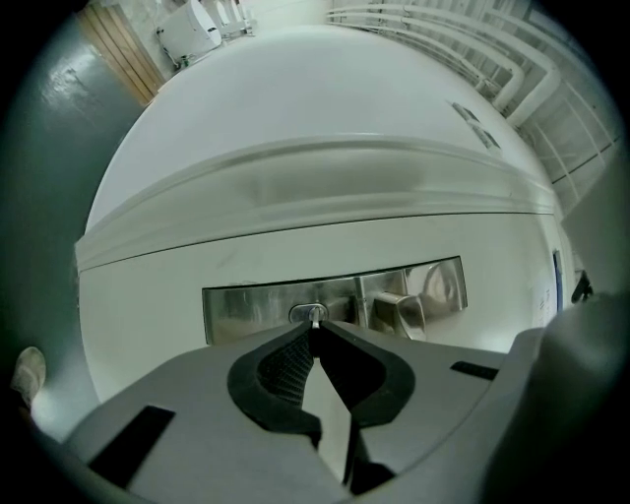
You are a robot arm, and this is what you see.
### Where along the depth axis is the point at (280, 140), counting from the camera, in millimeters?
161 mm

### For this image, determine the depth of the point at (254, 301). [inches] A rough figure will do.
6 in

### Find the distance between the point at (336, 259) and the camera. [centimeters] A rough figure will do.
15 cm

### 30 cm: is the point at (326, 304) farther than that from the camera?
no

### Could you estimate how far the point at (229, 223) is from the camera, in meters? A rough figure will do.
0.16 m

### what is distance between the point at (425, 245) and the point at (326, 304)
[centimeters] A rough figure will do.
14 cm

